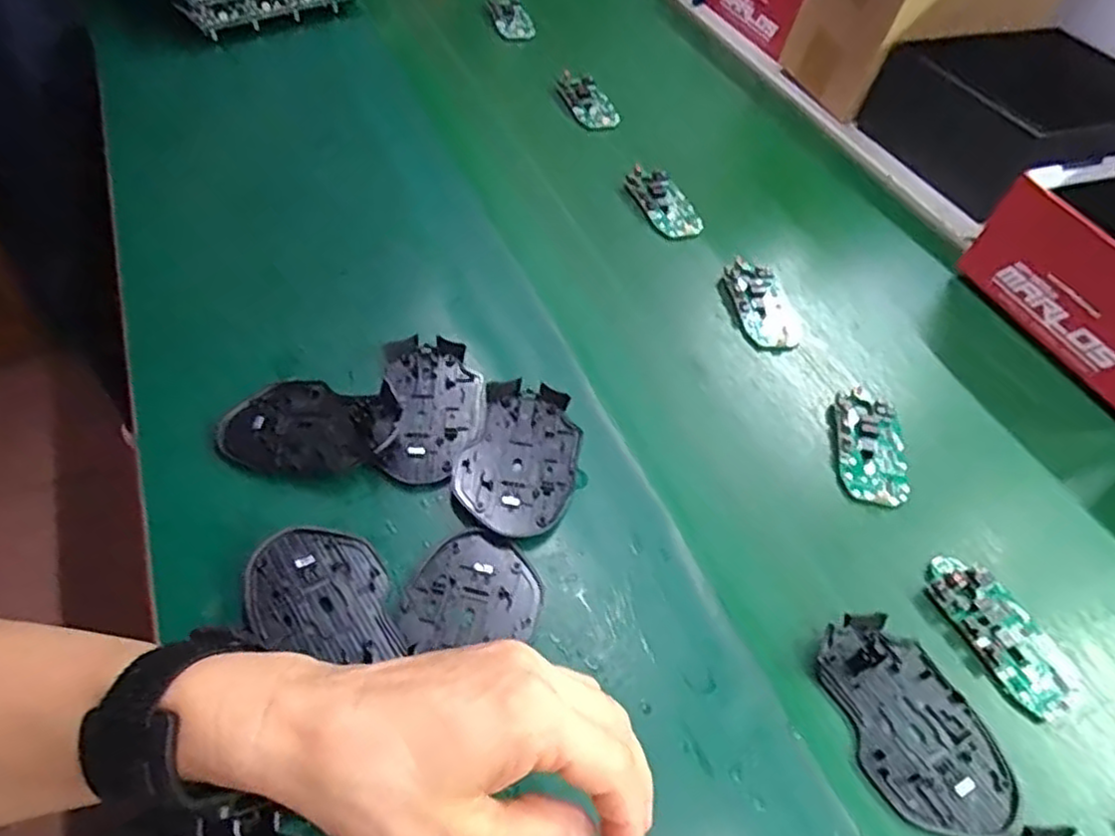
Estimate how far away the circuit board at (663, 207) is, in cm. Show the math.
Edges: (633, 166), (692, 238)
Real span ≈ 8.3 cm
Span in pixels = √((692 − 633)² + (238 − 166)²) = 93 px
Focal length ≈ 710 px
Depth = focal length × real span ÷ span in pixels = 710 × 8.3 ÷ 93 = 63.4 cm
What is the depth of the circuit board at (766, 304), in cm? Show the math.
Edges: (735, 258), (787, 351)
Real span ≈ 8.5 cm
Span in pixels = √((787 − 735)² + (351 − 258)²) = 107 px
Depth = focal length × real span ÷ span in pixels = 710 × 8.5 ÷ 107 = 56.4 cm
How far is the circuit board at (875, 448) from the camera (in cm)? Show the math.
Edges: (859, 387), (872, 505)
Real span ≈ 8.1 cm
Span in pixels = √((872 − 859)² + (505 − 387)²) = 119 px
Depth = focal length × real span ÷ span in pixels = 710 × 8.1 ÷ 119 = 48.3 cm
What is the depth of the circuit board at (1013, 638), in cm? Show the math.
Edges: (934, 556), (1066, 712)
Real span ≈ 11.7 cm
Span in pixels = √((1066 − 934)² + (712 − 556)²) = 204 px
Depth = focal length × real span ÷ span in pixels = 710 × 11.7 ÷ 204 = 40.7 cm
